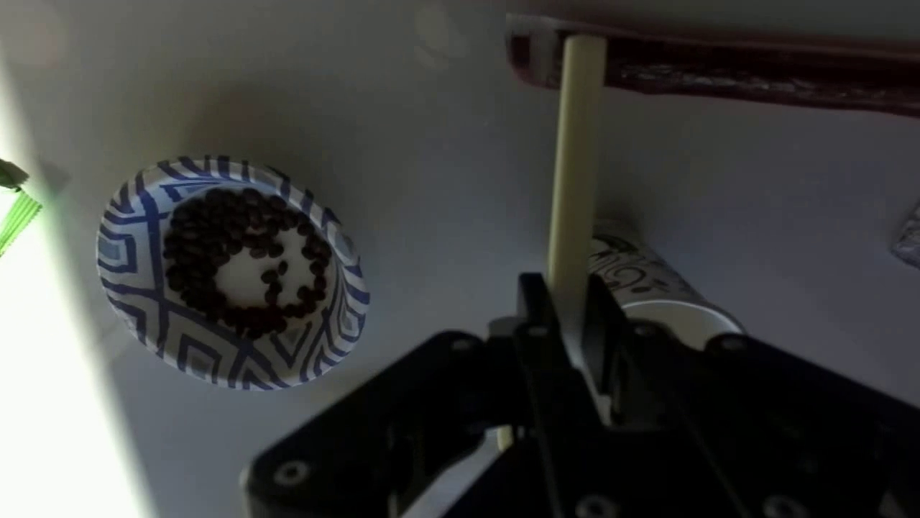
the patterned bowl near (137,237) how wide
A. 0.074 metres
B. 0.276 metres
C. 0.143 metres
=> C. 0.143 metres
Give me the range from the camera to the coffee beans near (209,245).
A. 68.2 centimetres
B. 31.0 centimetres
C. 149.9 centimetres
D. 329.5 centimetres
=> B. 31.0 centimetres
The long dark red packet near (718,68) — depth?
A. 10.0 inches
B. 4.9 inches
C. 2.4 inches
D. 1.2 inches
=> A. 10.0 inches
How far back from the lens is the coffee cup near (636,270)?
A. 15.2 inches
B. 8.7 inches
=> B. 8.7 inches
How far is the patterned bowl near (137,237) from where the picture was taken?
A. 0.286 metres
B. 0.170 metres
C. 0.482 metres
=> A. 0.286 metres
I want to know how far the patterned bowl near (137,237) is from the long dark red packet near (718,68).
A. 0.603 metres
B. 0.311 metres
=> B. 0.311 metres
